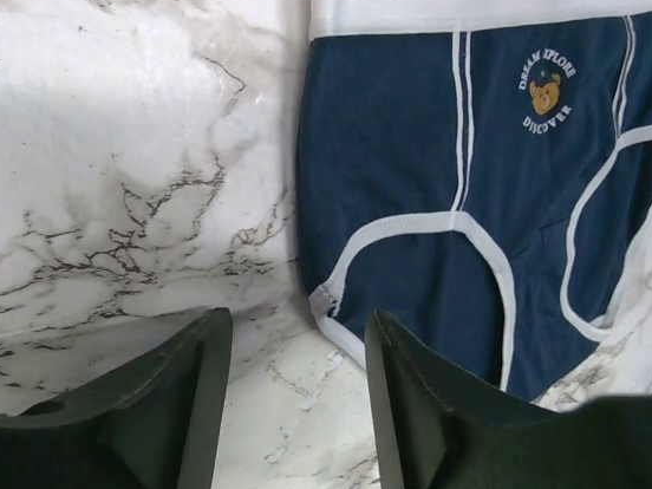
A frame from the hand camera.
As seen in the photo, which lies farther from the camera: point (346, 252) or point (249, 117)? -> point (346, 252)
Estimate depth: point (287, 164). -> about 15.7 cm
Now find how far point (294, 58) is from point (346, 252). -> about 6.8 cm
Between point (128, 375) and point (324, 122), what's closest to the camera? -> point (128, 375)
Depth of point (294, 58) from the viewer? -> about 15.1 cm
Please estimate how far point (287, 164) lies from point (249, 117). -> about 2.0 cm
